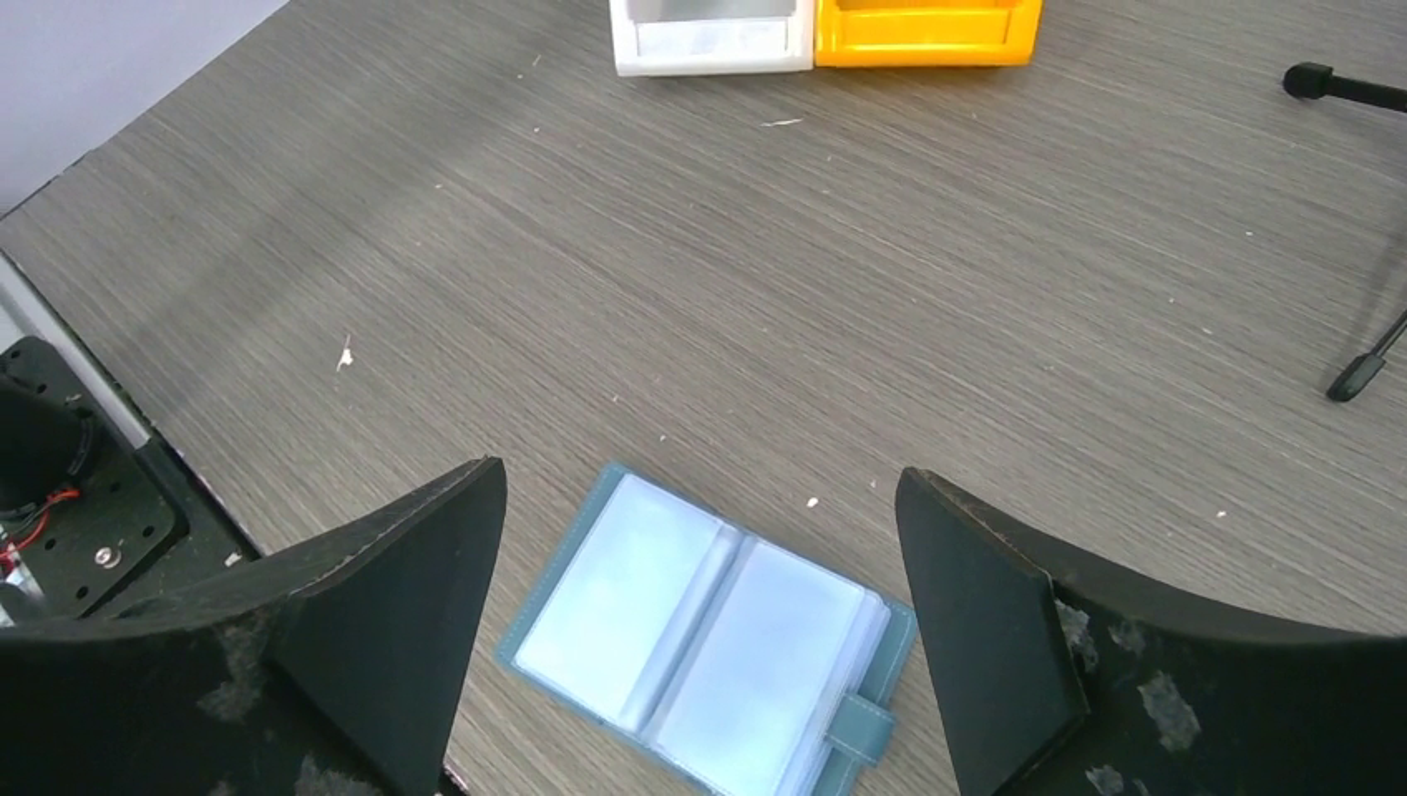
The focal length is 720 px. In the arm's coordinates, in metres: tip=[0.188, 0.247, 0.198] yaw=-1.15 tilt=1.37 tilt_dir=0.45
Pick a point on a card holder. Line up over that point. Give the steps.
Card holder: at (705, 642)
Where the gripper would land: (770, 629)
Gap right in the picture ≈ -0.027 m
Gap up in the picture ≈ -0.003 m
Picture right, in the arm's axes = (cos(yaw), sin(yaw)) = (cos(-1.15), sin(-1.15)) = (0.408, -0.913)
Picture up, in the arm's axes = (-sin(yaw), cos(yaw)) = (0.913, 0.408)
Move = gap right · picture right + gap up · picture up = -0.027 · (0.408, -0.913) + (-0.003) · (0.913, 0.408) = (-0.014, 0.023) m
New position = tip + move = (0.188, 0.247) + (-0.014, 0.023) = (0.174, 0.270) m
Distance to move = √((-0.014)² + 0.023²) = 0.027 m
Lined up before moving (within 0.02 m)? 0.027 ≥ 0.02, so no
